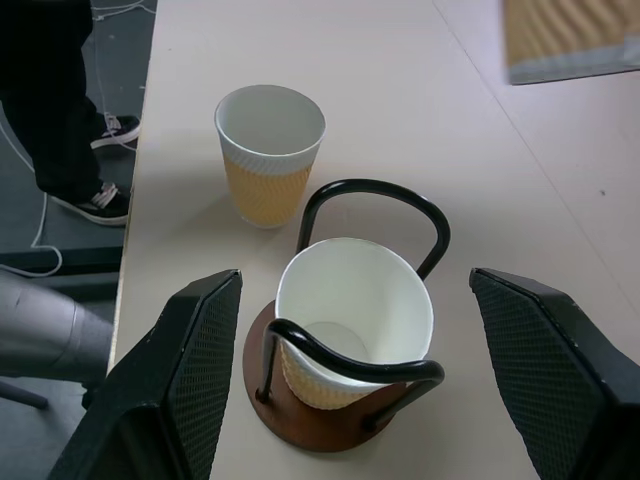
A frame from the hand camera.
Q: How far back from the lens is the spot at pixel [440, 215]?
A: That's 188mm.
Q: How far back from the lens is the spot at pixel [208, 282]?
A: That's 89mm.
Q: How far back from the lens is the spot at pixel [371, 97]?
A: That's 441mm.
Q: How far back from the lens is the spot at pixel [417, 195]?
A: That's 189mm.
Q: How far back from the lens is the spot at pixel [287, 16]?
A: That's 508mm.
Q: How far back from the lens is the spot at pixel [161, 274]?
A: That's 284mm.
